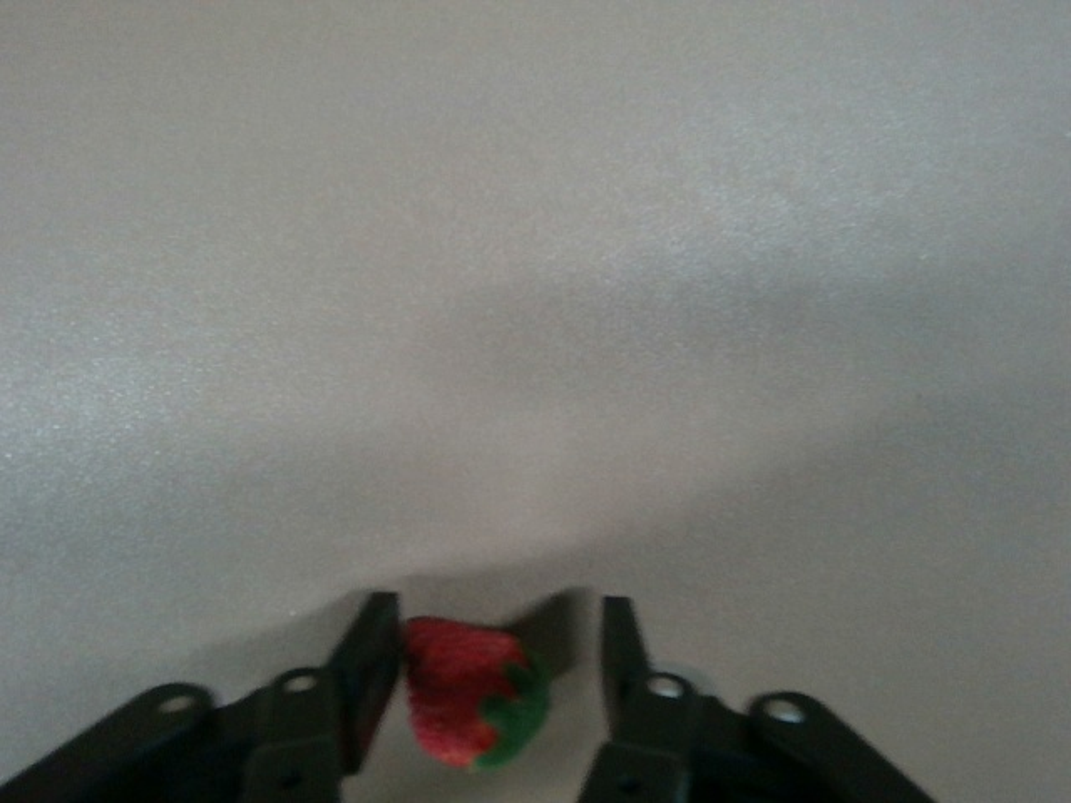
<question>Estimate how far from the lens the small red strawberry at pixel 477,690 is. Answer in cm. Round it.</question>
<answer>The small red strawberry at pixel 477,690 lies at roughly 14 centimetres from the camera.</answer>
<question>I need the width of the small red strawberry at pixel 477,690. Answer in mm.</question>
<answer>The breadth of the small red strawberry at pixel 477,690 is about 32 millimetres.</answer>
